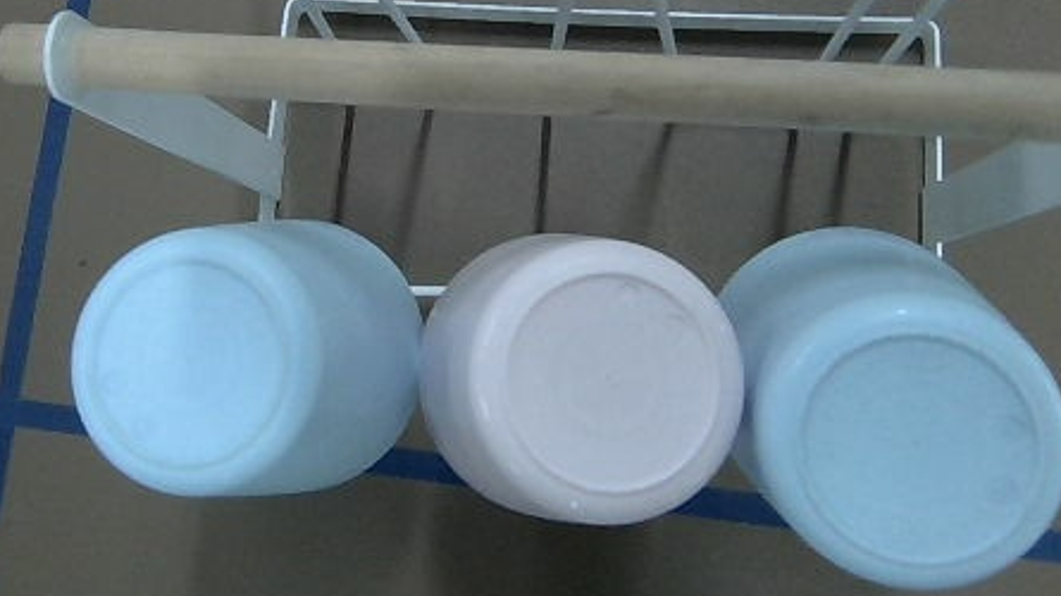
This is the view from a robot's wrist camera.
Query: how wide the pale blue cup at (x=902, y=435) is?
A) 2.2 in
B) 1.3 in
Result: A) 2.2 in
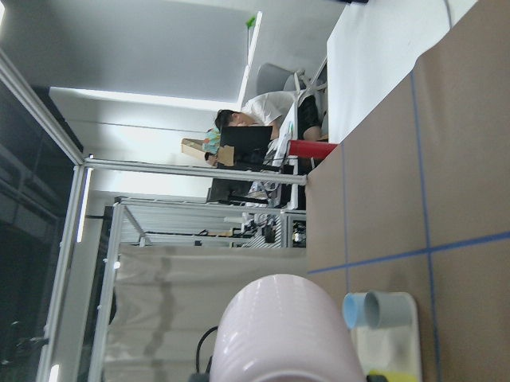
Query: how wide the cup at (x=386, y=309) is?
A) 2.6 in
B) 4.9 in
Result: A) 2.6 in
